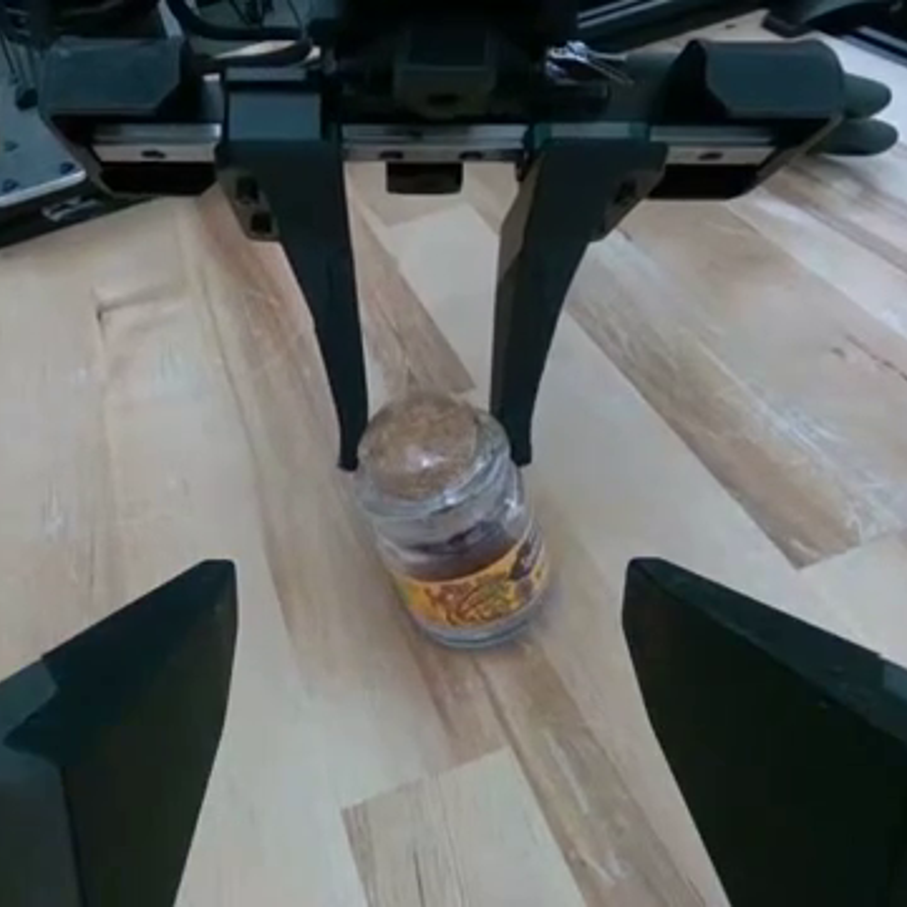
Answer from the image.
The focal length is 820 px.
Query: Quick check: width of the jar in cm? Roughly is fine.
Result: 4 centimetres
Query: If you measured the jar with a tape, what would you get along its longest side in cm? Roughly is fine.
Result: 7 centimetres
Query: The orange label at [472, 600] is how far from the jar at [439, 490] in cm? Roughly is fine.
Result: 3 centimetres
